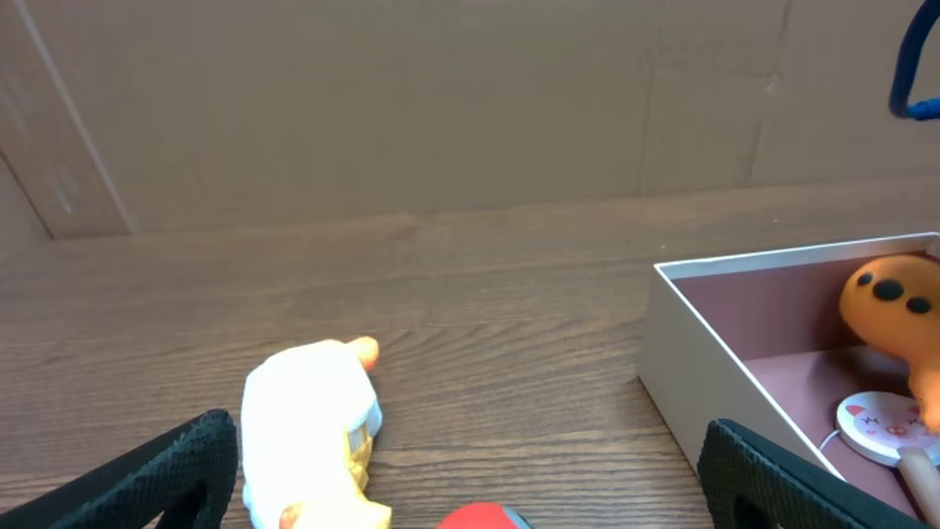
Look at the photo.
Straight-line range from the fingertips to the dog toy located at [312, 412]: eighteen centimetres.
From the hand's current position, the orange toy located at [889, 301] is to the right.
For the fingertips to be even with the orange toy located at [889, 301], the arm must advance fifteen centimetres.
